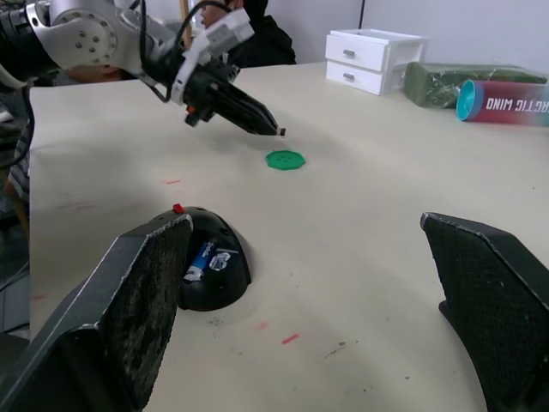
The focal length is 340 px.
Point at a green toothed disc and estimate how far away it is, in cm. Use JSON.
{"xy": [283, 159], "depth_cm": 41.5}
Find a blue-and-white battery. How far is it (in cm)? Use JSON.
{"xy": [195, 272], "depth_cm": 21.3}
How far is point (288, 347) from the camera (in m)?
0.205
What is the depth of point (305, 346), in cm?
20.6
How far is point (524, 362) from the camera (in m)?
0.061
